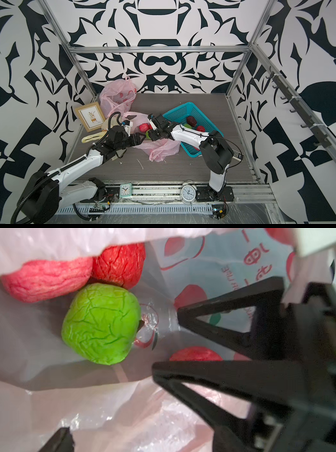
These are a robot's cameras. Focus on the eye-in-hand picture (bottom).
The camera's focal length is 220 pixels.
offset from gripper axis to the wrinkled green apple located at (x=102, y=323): 0.024 m left; 0.016 m up
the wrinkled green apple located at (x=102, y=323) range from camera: 0.154 m
